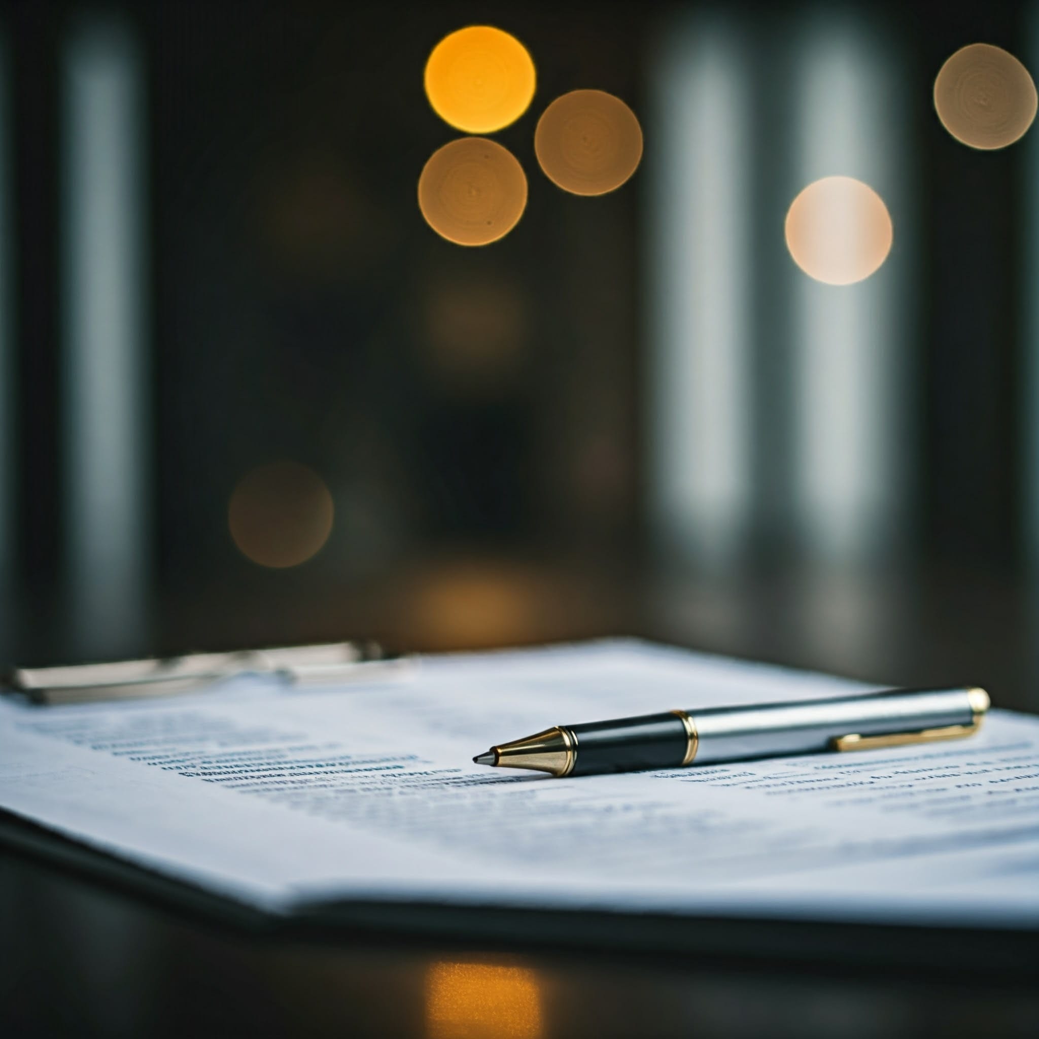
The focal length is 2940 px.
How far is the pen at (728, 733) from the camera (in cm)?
64.1
